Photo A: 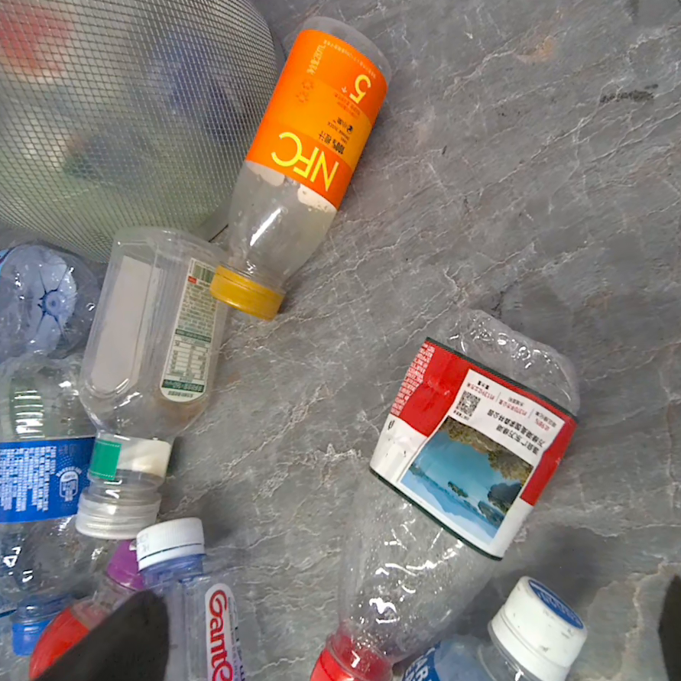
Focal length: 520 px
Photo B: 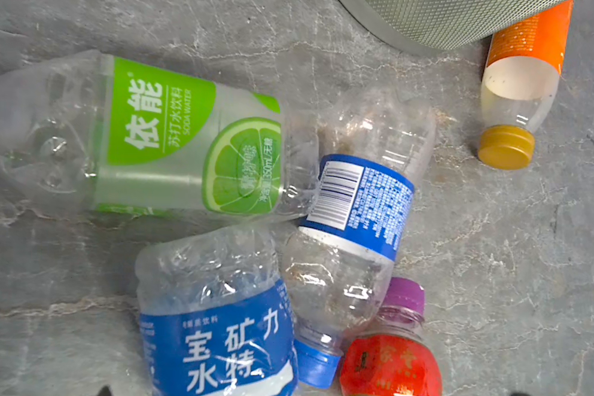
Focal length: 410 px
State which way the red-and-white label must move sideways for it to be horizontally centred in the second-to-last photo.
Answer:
Left
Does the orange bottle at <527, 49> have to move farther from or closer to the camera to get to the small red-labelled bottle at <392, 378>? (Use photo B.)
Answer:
Closer
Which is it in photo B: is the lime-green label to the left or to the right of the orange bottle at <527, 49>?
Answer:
Left
